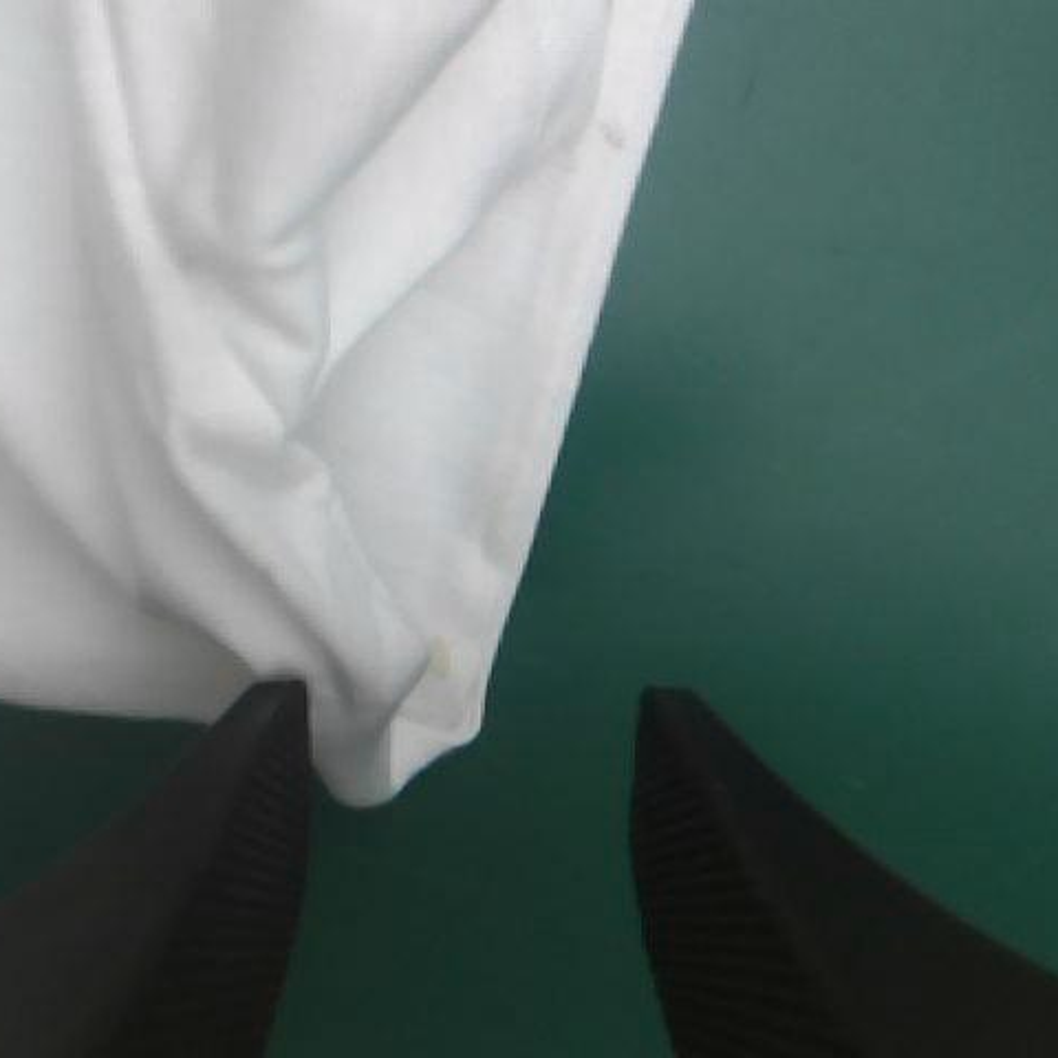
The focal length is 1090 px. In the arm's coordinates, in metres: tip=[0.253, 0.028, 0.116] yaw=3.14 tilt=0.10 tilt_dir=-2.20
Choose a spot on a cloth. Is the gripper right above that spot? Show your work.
Cloth: pixel (177, 314)
Going straight down, the gripper lands at: (459, 659)
Offset right in the image ~ -0.034 m
Offset up in the image ~ 0.048 m
Image right, in the arm's axes = (cos(yaw), sin(yaw)) = (cos(3.14), sin(3.14)) = (-1.000, 0.002)
Image up, in the arm's axes = (-sin(yaw), cos(yaw)) = (-0.002, -1.000)
Move = offset right * image right + offset up * image up = -0.034 * (-1.000, 0.002) + 0.048 * (-0.002, -1.000) = (0.034, -0.048) m
Target = tip + move = (0.253, 0.028) + (0.034, -0.048) = (0.287, -0.020) m
Distance to move = sqrt(0.034**2 + (-0.048)**2) = 0.059 m
Lined up (within 0.02 m)? 0.059 >= 0.02, so no
